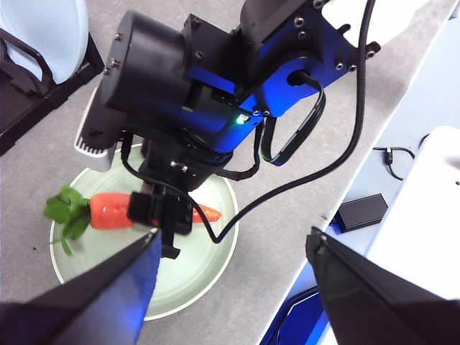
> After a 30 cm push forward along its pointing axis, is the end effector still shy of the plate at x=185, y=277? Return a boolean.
False
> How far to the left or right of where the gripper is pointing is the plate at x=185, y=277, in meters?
0.052 m left
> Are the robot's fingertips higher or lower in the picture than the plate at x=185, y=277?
Higher
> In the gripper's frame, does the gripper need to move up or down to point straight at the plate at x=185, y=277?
Down
